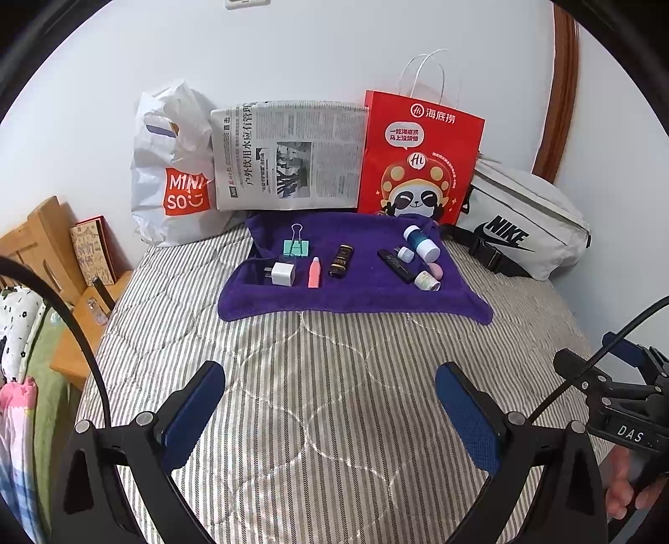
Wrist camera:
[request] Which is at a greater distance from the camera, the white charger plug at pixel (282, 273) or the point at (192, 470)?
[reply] The farther one is the white charger plug at pixel (282, 273).
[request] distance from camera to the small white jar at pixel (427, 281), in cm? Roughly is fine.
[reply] Approximately 36 centimetres.
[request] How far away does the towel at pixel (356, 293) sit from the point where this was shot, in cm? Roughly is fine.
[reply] I'd estimate 33 centimetres.
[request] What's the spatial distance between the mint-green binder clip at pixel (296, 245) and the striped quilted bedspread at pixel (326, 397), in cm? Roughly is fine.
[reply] It comes to 25 centimetres.
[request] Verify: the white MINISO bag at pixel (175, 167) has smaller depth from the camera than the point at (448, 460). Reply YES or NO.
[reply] NO
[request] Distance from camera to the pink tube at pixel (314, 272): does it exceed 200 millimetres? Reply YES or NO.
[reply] YES
